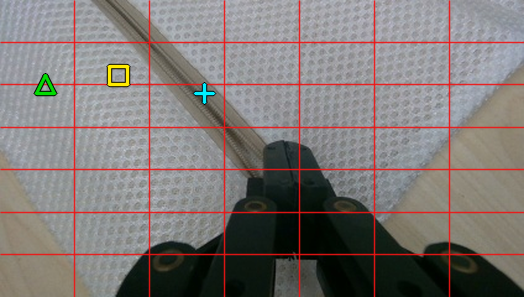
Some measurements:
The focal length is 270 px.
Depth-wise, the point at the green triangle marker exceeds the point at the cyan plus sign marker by 2.0 cm.
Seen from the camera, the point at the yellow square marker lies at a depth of 10.8 cm.
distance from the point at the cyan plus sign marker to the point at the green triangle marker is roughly 8.1 cm
